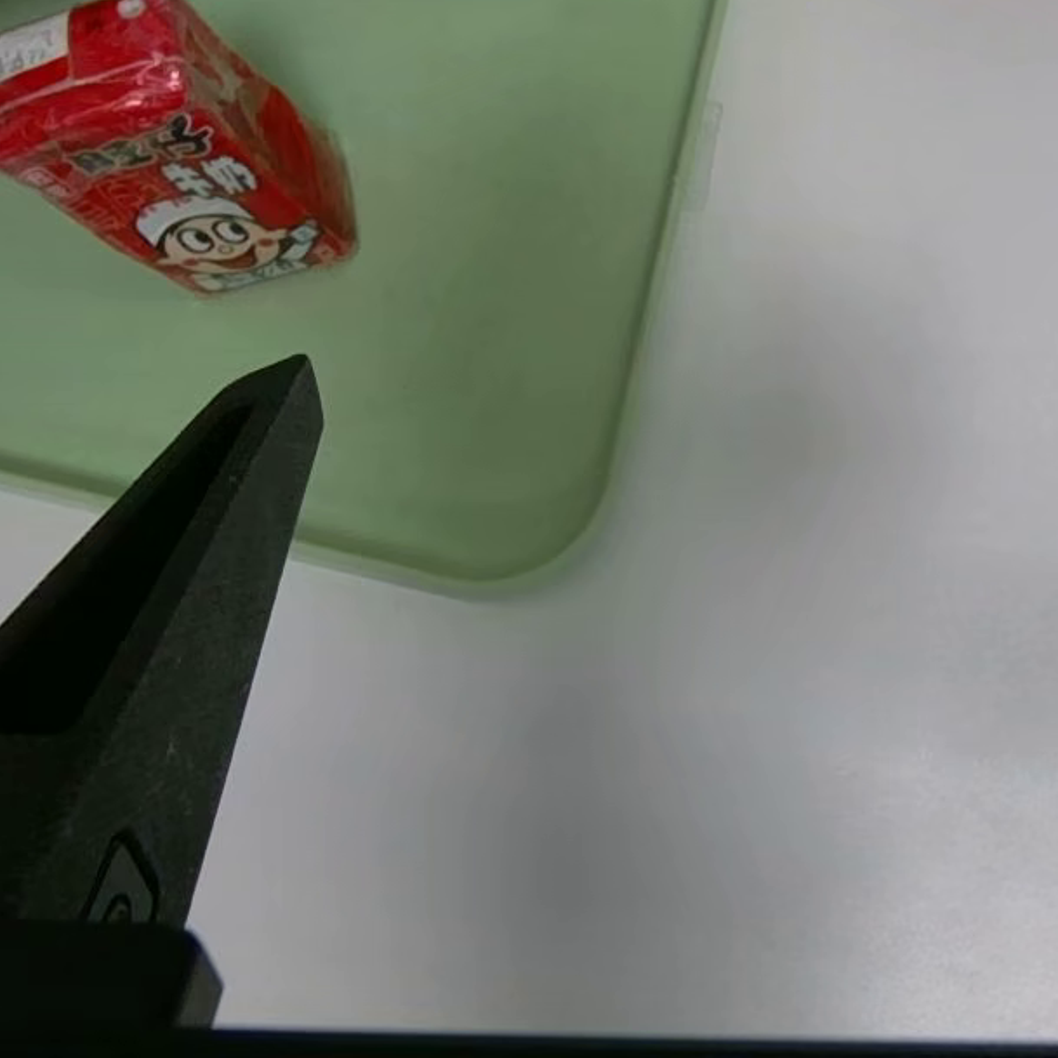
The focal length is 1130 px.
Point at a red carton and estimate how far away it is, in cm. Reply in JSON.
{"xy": [132, 122], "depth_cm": 22.7}
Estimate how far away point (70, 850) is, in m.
0.066
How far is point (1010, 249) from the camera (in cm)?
28.8
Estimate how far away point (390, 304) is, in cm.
30.5
